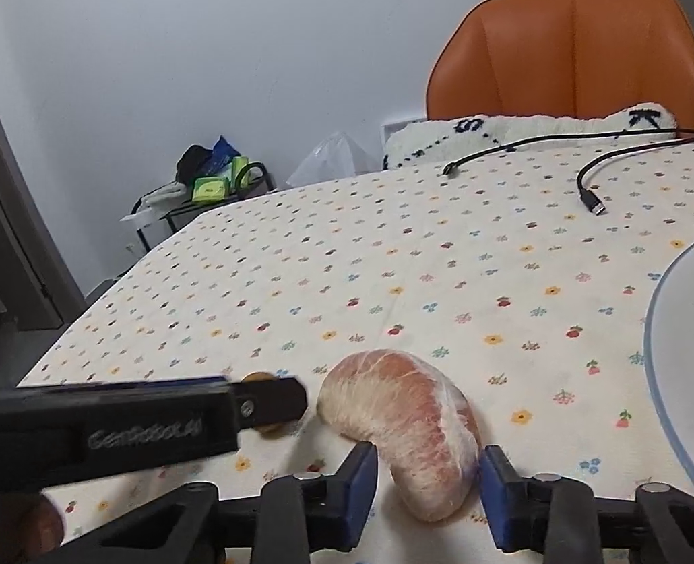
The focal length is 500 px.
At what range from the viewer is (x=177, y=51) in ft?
5.977

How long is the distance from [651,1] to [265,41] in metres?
1.421

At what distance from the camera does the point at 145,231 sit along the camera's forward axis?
2.128m

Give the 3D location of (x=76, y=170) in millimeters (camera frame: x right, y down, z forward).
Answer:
(-1444, -609, 2348)

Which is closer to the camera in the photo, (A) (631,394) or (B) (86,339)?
(A) (631,394)

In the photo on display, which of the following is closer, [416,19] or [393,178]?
[393,178]

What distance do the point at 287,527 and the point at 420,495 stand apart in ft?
0.297

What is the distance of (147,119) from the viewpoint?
6.695 ft

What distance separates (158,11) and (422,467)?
2137 millimetres

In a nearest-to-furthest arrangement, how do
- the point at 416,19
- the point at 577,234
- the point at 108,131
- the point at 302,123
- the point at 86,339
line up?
the point at 577,234, the point at 86,339, the point at 416,19, the point at 302,123, the point at 108,131

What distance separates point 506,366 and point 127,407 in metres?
0.151

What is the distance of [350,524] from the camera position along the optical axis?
0.098m

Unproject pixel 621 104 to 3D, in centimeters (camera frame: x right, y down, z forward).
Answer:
(40.8, -28.8, 66.0)

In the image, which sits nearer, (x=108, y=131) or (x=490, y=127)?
(x=490, y=127)

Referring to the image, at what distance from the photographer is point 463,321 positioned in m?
0.240

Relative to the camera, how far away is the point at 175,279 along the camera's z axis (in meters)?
0.429

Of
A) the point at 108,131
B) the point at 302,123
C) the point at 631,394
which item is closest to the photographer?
the point at 631,394

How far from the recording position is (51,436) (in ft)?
0.349

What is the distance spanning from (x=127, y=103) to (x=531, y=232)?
2.209 meters

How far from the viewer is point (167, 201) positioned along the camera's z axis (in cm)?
196.4

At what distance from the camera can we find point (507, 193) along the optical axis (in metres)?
0.362

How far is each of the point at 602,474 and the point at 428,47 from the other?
1.627 m

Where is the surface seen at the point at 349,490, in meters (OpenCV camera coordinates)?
(0.000, 0.045, 0.103)
